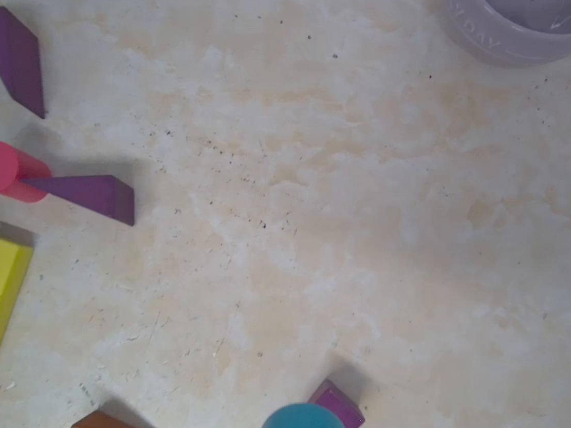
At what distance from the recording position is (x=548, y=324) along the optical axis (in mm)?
227

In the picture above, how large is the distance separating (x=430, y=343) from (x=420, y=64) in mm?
190

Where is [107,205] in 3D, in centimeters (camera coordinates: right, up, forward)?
(-11.2, 0.3, 22.6)

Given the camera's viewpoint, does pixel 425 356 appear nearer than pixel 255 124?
Yes

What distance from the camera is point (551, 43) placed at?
0.199 meters

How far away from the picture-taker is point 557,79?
25.8cm

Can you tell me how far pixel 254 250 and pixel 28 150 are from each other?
17.8 cm

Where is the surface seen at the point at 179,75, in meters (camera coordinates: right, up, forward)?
(-0.077, 0.092, 0.271)

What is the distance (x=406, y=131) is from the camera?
0.256 m

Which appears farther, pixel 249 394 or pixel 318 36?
pixel 318 36

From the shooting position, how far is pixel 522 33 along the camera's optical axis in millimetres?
199

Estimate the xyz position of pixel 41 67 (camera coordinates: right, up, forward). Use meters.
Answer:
(-0.178, 0.098, 0.276)

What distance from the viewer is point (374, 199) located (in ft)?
0.814

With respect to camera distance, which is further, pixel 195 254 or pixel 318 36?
pixel 318 36

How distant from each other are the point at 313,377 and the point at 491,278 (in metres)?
0.141

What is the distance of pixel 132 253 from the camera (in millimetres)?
249

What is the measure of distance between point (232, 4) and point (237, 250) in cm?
17.3

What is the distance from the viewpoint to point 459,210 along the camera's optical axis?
0.801 feet

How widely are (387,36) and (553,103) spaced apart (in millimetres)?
130

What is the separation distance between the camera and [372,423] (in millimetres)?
221

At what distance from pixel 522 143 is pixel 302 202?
0.166 metres
